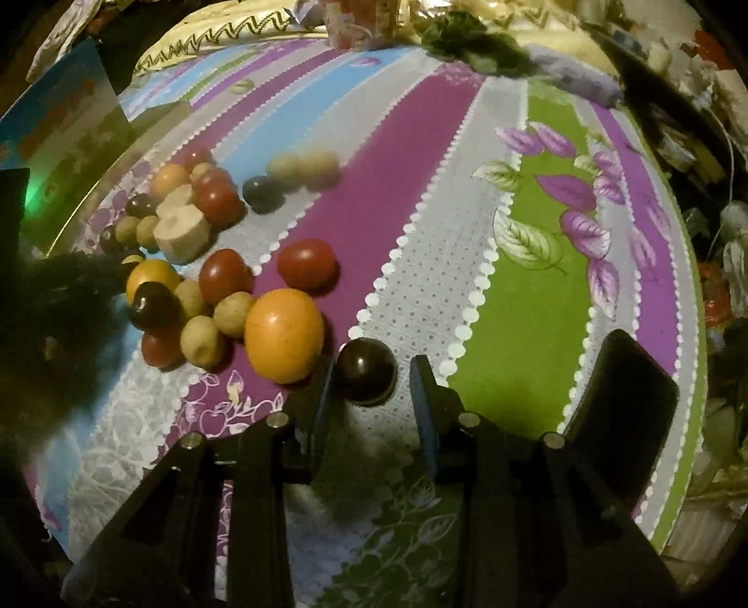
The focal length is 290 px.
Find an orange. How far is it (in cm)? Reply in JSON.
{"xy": [284, 334], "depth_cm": 10.6}
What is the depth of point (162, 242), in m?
0.138
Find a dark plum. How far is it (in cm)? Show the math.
Pixel: (366, 371)
Edge pixels: (360, 406), (371, 338)
Apparent span = √((371 - 360)² + (406 - 338)²) = 69 px
Physical span ≈ 2.8 cm
Distance from the camera = focal length · physical span / apparent span = 290 · 2.8 / 69 = 11.8 cm
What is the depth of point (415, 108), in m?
0.208
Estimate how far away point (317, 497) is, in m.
0.101
